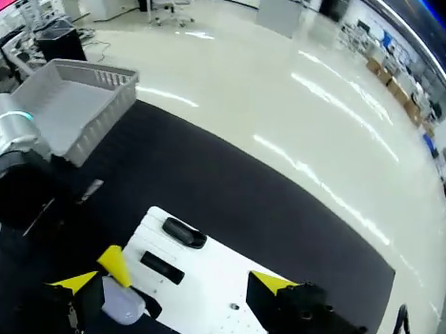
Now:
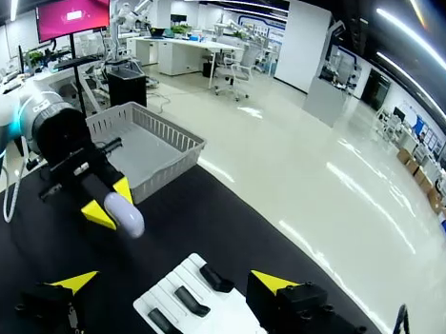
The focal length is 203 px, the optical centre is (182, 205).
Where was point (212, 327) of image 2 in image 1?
[194, 289]
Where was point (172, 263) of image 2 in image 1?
[132, 225]
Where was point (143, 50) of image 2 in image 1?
[72, 6]
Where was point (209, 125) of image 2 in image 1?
[156, 56]
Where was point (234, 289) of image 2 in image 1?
[210, 239]
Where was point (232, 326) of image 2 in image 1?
[217, 283]
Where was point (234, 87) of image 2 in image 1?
[177, 14]
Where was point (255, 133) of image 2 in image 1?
[208, 54]
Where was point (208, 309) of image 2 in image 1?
[182, 273]
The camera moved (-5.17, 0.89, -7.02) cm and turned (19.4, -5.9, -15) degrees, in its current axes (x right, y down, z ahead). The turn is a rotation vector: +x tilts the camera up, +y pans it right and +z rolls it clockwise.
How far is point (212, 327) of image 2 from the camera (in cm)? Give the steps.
Same point in image 1: (194, 289)
Lens distortion: too large to triangulate
Depth by eye ≈ 29.7 cm
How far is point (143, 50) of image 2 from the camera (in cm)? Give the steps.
Same point in image 1: (72, 6)
Lens distortion: too large to triangulate
Depth by eye ≈ 322.4 cm
